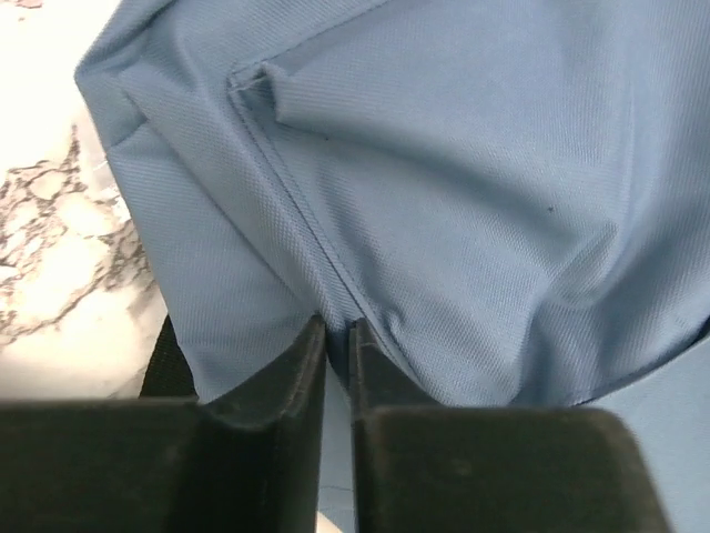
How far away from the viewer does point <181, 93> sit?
Looks like 5.0 inches.

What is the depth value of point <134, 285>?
It's about 6.8 inches away.

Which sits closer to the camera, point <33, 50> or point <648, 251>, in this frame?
Pretty sure it's point <33, 50>.

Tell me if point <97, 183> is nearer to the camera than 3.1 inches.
no

